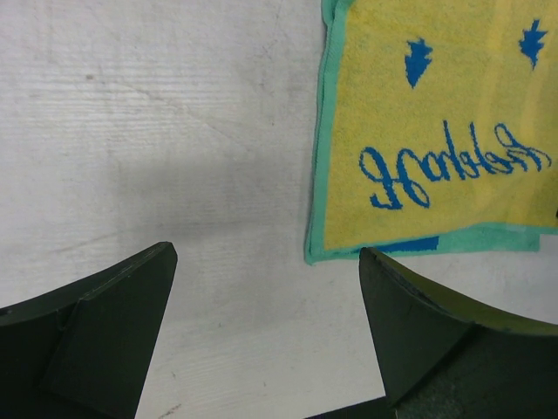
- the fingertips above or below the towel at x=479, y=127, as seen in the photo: Below.
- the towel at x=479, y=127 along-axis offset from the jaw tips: 15.7cm.
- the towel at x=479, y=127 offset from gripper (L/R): Right by 17.2cm.
